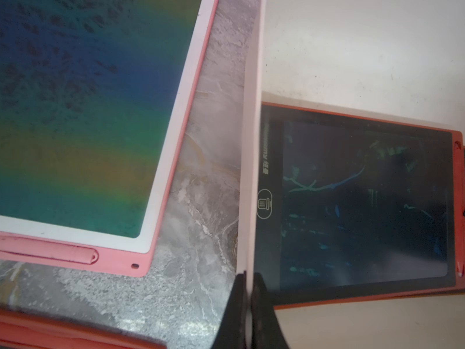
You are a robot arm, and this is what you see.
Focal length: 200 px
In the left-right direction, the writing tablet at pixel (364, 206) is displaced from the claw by 9.9cm right.
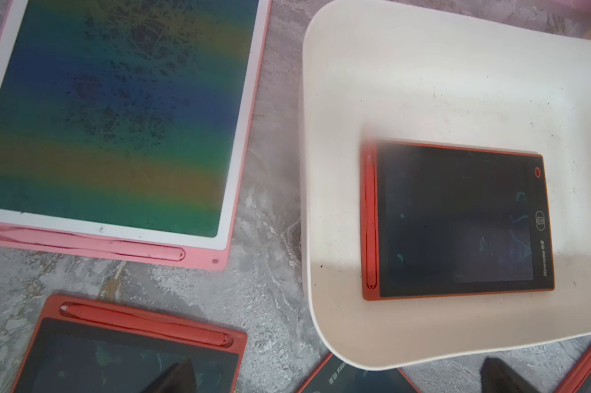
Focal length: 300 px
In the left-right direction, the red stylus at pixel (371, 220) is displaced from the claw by 3.2cm right.
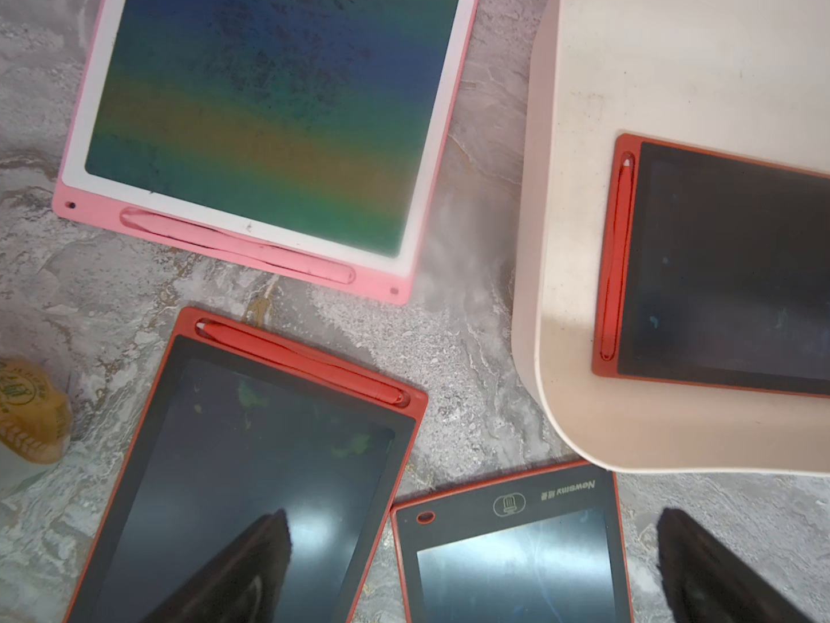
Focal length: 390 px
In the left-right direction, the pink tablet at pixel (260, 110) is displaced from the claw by 11.8cm left.
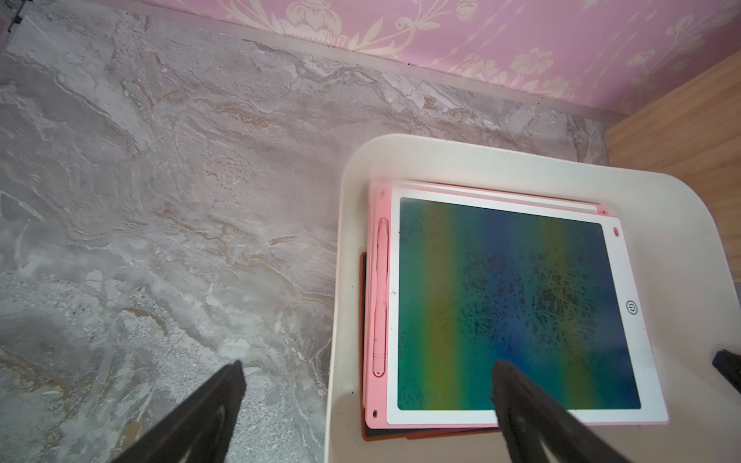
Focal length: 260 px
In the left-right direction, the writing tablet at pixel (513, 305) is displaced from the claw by 14.4cm right.
